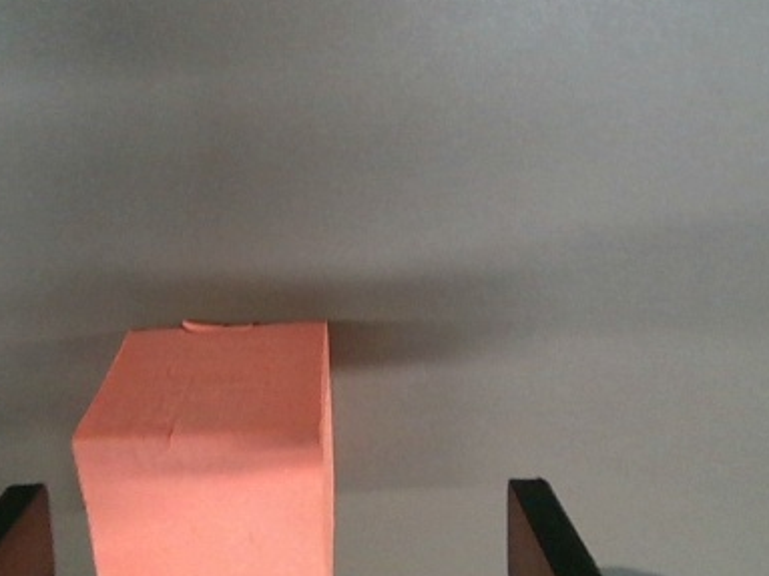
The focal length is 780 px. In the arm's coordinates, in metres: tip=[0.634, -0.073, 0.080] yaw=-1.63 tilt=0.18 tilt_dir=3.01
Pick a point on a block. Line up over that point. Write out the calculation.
Block: at (203, 432)
Where the gripper would land: (290, 406)
Error right in the image ≈ -0.022 m
Error up in the image ≈ -0.003 m
Image right, in the arm's axes = (cos(yaw), sin(yaw)) = (cos(-1.63), sin(-1.63)) = (-0.059, -0.998)
Image up, in the arm's axes = (-sin(yaw), cos(yaw)) = (0.998, -0.059)
Move = error right × image right + error up × image up = -0.022 × (-0.059, -0.998) + (-0.003) × (0.998, -0.059) = (-0.002, 0.022) m
Goal = tip + move = (0.634, -0.073) + (-0.002, 0.022) = (0.632, -0.051) m
Length of the move = √((-0.002)² + 0.022²) = 0.022 m
Lined up already (within 0.02 m)? 0.022 ≥ 0.02, so no
